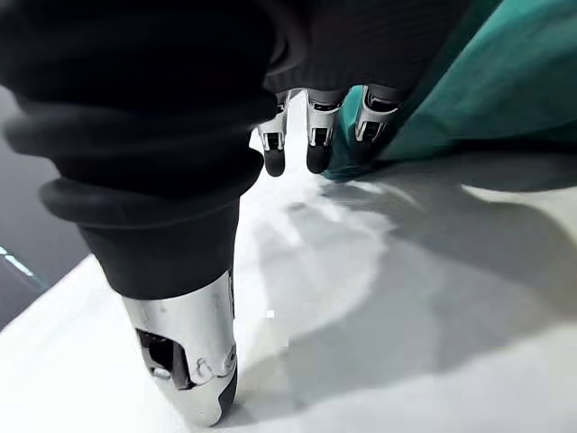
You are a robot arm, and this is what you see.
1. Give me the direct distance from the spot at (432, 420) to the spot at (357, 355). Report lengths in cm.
approx 2.6 centimeters
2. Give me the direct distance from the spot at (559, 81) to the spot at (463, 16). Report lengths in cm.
approx 6.8 centimeters
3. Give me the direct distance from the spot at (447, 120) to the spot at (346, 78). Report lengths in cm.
approx 7.2 centimeters
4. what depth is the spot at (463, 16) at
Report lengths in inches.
Roughly 3.1 inches.
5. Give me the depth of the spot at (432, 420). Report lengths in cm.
Roughly 7.3 centimeters from the viewpoint.
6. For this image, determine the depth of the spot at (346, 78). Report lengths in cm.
Depth: 9.0 centimeters.
